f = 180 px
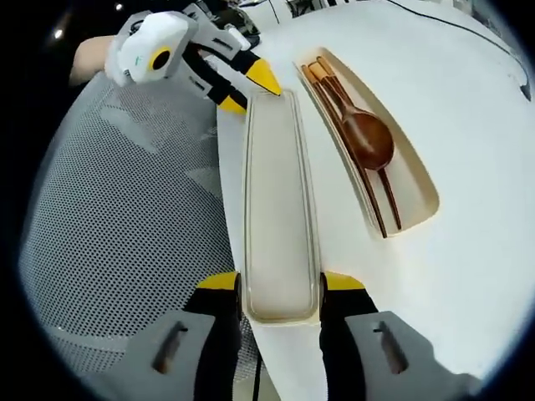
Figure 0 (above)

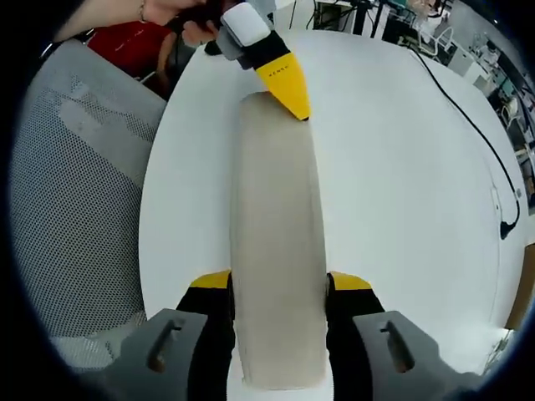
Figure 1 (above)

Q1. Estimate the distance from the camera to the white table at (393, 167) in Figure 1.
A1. It's roughly 161 mm from the lens.

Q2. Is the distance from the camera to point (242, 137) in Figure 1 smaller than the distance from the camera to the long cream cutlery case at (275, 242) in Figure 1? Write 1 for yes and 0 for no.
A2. 0

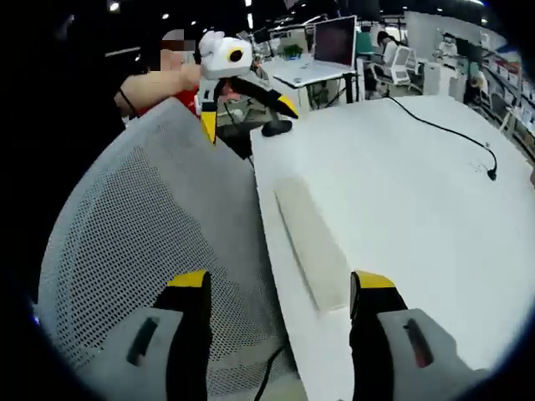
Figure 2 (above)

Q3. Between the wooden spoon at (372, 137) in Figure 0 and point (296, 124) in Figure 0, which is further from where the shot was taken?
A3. The more distant is point (296, 124) in Figure 0.

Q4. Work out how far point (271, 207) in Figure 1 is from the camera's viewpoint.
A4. It's roughly 109 mm from the lens.

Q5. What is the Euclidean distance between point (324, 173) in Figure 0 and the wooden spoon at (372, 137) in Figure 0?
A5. Just about 53 mm.

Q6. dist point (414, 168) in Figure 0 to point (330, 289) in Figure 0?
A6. Roughly 105 mm.

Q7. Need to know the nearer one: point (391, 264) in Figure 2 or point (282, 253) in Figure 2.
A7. Point (391, 264) in Figure 2 is closer to the camera.

